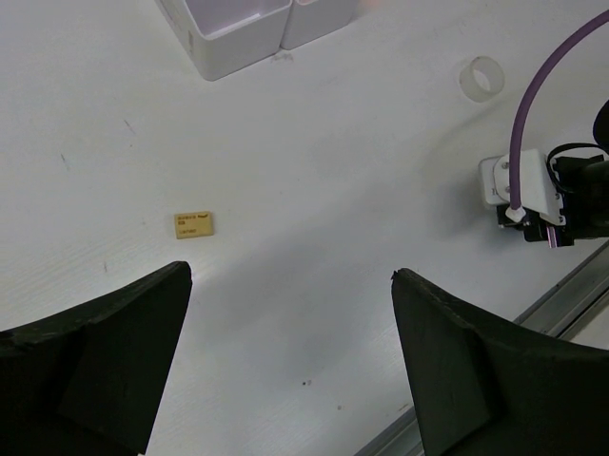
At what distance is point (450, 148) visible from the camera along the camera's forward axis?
1.436 ft

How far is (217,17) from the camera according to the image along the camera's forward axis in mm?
368

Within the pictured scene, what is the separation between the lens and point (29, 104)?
1.098ft

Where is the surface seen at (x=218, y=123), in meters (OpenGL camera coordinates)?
(-0.087, 0.108, -0.375)

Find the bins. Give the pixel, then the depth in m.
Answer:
[243,52], 0.363 m

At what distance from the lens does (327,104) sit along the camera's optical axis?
0.408m

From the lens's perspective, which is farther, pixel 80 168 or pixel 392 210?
pixel 392 210

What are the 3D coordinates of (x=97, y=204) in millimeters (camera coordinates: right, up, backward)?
(-187, 24, -335)

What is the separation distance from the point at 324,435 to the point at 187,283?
0.272m

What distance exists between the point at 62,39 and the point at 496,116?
0.484 m

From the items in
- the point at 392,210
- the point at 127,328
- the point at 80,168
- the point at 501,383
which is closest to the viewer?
the point at 501,383

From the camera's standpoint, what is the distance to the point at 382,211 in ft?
1.321

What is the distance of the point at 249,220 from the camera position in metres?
0.366

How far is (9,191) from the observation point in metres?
0.320

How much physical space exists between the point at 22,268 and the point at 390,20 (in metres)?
0.467

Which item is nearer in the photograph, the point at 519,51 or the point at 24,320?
the point at 24,320

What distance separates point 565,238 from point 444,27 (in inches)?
12.02

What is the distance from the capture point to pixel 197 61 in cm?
36.1
